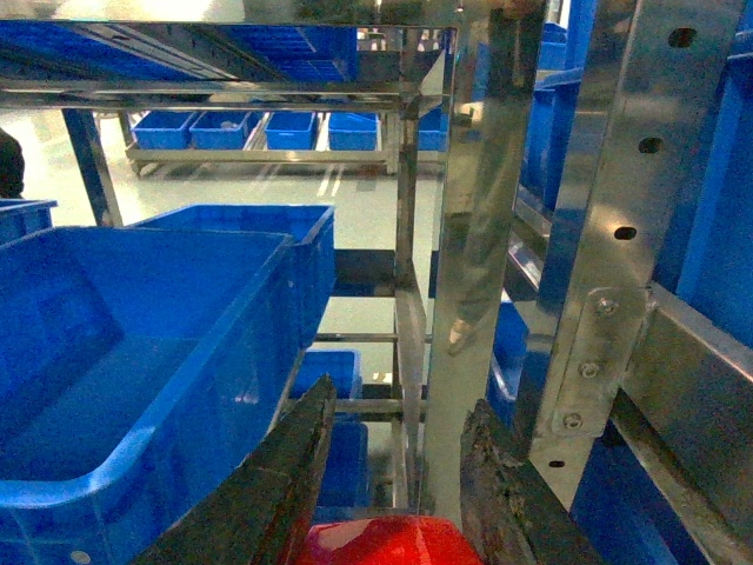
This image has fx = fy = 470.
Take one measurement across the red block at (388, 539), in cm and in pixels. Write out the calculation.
Actual span ≈ 2.2 cm
Opposite edges: (305, 539), (466, 539)
Span in the image = 466 - 305 = 161 px
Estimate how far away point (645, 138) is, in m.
0.237
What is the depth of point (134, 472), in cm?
23.8
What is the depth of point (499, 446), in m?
0.081
